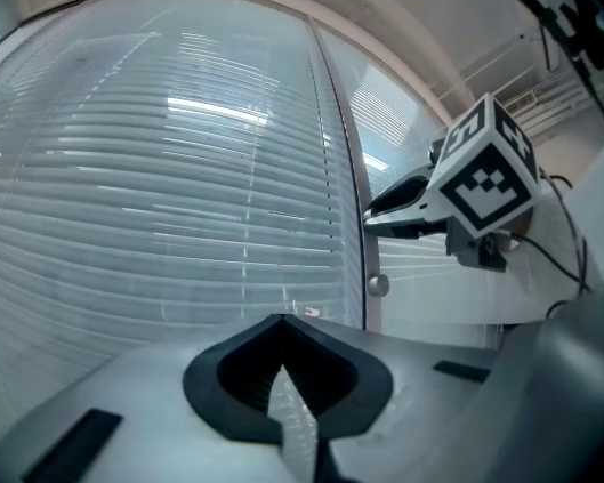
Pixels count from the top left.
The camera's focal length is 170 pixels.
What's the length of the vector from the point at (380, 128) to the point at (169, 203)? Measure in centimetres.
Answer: 50.8
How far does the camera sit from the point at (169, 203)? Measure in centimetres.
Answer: 14.9
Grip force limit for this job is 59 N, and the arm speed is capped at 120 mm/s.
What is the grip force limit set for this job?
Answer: 59 N
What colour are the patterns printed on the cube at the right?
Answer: The patterns are black.
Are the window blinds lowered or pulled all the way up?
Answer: The blinds are lowered.
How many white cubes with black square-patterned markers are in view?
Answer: There is one marker cube in view.
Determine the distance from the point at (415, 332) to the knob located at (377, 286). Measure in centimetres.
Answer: 21.2
